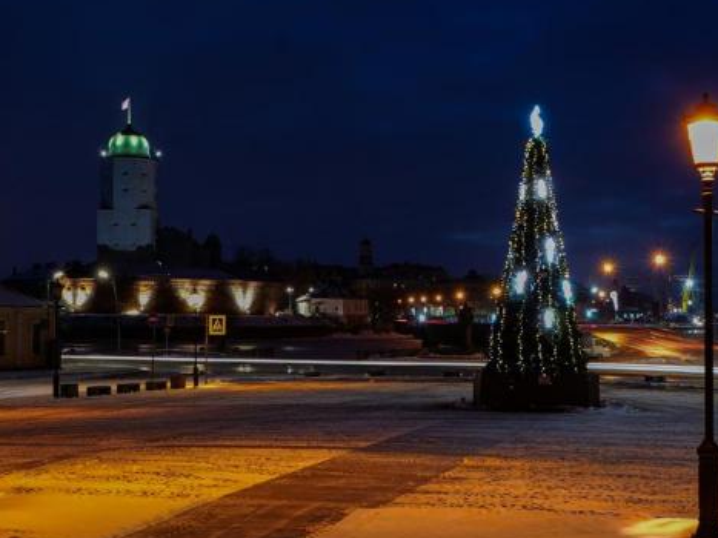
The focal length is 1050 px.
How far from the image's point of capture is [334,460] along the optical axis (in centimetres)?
1693

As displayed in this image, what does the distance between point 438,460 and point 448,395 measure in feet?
57.4

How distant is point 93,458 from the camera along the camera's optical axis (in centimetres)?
1763

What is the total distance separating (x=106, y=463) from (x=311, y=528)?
6675mm

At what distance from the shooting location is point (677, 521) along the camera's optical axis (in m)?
11.3

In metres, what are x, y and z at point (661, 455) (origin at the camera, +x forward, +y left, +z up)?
(17.60, -5.11, -3.15)

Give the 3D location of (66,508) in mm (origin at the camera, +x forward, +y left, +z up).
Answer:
(12570, 3446, -2824)

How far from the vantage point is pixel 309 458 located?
17.3m

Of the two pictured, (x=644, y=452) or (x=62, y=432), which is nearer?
(x=644, y=452)

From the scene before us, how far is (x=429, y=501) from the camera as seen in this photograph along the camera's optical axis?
12909 millimetres

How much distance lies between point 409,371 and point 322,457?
38.8 meters

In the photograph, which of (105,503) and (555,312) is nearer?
(105,503)

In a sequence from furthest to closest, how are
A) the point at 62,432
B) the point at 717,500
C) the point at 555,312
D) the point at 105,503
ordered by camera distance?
the point at 555,312 → the point at 62,432 → the point at 105,503 → the point at 717,500

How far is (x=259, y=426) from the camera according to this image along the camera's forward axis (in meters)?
23.2

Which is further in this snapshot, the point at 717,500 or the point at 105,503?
the point at 105,503

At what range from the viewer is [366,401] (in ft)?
103

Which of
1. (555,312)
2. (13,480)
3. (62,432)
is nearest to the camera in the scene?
(13,480)

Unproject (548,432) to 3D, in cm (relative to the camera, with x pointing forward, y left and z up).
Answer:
(2153, -389, -337)

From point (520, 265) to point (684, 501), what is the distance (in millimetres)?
15137

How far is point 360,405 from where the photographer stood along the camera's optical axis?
98.5 feet

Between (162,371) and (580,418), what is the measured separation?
3692cm

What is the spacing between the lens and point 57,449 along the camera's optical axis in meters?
19.2

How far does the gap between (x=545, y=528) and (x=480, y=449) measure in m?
7.47
